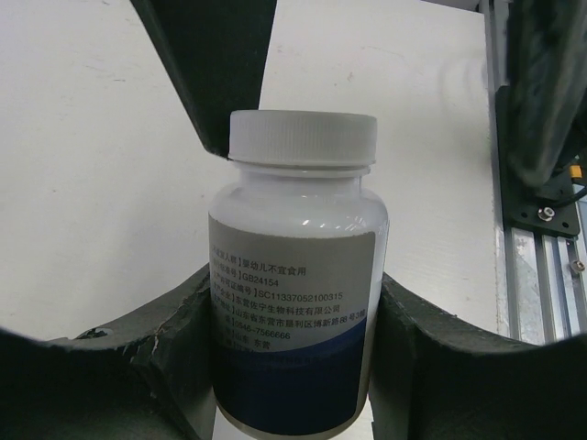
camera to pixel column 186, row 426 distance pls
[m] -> About 0.088 m.
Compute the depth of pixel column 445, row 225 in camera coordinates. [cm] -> About 33.6 cm.
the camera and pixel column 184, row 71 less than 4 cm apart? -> No.
